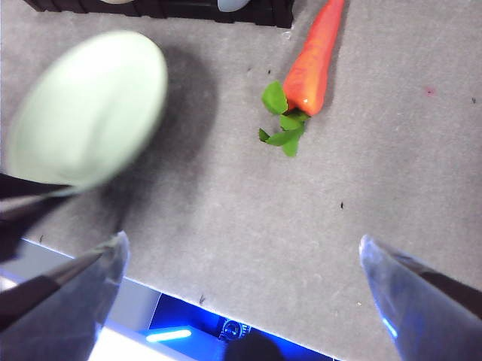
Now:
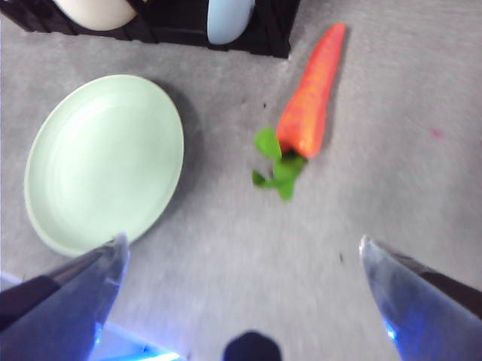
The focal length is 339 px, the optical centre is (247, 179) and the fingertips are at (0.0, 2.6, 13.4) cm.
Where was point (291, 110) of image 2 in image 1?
[294, 71]
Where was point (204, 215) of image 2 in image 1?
[214, 174]
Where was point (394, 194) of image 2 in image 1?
[390, 146]
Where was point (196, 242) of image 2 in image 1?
[207, 198]
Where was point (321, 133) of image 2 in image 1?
[323, 93]
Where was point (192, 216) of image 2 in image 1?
[202, 175]
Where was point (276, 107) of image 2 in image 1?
[279, 73]
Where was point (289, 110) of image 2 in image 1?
[293, 70]
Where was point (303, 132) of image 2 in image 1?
[306, 90]
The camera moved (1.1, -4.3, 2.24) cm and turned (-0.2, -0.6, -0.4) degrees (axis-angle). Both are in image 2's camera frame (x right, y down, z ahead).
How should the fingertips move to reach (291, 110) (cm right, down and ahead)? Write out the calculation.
Same point in image 1: (294, 71)
Lens distortion: small
Corrected for the turn = (294, 71) rotated by (0.2, 0.6, 0.4) degrees = (298, 70)
Shift in y = 70 - 110 = -40 px
Pixels from centre = 70 - 179 = -109 px
Depth = (focal length * move down - pixels from centre * move ahead) / shift = (339 * (-4.3) - (-109) * 2.24) / (-40) = (-1457.7 - (-244.16)) / (-40) = -1213.54 / (-40) = 30.3 cm
Right of the camera = (x - centre x) * depth / focal length = (291 - 247) * 30.3 / 339 = 3.9 cm
Down from the camera = (y - centre y) * depth / focal length = (110 - 179) * 30.3 / 339 = -6.2 cm
From the fingertips = (right, down, depth) - fingertips = (3.9, -6.2, 30.3) - (0.0, 2.6, 13.4) = (3.9, -8.8, 16.9) cm
Between the fingers? no
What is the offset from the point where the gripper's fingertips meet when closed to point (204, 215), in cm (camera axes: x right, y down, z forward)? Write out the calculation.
Same point in image 1: (214, 174)
Lens distortion: small
Corrected for the turn = (214, 174) rotated by (0.2, 0.6, 0.4) degrees = (218, 173)
Shift in y = 173 - 215 = -42 px
Pixels from centre = 173 - 179 = -6 px
Depth = (focal length * move down - pixels from centre * move ahead) / shift = (339 * (-4.3) - (-6) * 2.24) / (-42) = (-1457.7 - (-13.44)) / (-42) = -1444.26 / (-42) = 34.4 cm
Right of the camera = (x - centre x) * depth / focal length = (204 - 247) * 34.4 / 339 = -4.4 cm
Down from the camera = (y - centre y) * depth / focal length = (215 - 179) * 34.4 / 339 = 3.7 cm
From the fingertips = (right, down, depth) - fingertips = (-4.4, 3.7, 34.4) - (0.0, 2.6, 13.4) = (-4.4, 1.1, 21.0) cm
Between the fingers? no
